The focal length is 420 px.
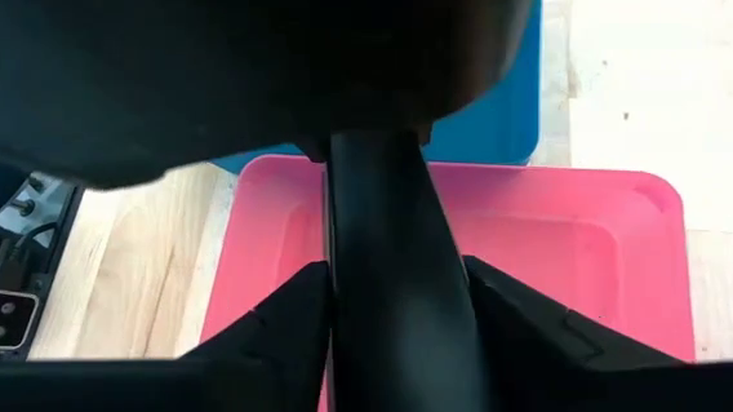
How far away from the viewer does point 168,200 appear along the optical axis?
33.1cm

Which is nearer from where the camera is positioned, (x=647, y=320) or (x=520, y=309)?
(x=520, y=309)

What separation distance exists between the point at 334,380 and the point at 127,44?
6.3 centimetres

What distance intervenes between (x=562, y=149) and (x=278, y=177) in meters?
0.192

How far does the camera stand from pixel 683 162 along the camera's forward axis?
0.270 meters

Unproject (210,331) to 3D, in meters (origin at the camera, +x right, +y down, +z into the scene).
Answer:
(-0.084, 0.068, 0.223)

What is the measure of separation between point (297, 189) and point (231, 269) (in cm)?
7.7

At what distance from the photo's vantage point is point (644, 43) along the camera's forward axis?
29.9 cm

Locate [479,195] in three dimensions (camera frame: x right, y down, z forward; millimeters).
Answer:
(74, -7, 277)

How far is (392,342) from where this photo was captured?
0.251ft

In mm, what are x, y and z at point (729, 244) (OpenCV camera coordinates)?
(213, 23, 251)

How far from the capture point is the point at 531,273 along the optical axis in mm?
265

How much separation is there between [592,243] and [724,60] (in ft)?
0.516

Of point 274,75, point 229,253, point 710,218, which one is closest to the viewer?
point 274,75

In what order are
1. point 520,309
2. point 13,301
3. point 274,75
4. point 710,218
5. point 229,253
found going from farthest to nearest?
point 13,301 → point 710,218 → point 229,253 → point 520,309 → point 274,75

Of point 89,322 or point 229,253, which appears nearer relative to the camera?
point 229,253

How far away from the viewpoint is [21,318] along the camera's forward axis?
308mm

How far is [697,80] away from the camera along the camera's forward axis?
0.284 metres

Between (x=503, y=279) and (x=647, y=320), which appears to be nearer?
(x=503, y=279)

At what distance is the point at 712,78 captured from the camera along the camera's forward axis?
28.3cm

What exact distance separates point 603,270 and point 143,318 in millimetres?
315

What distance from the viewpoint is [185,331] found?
0.965 ft

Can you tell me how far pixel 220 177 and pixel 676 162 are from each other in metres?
0.321
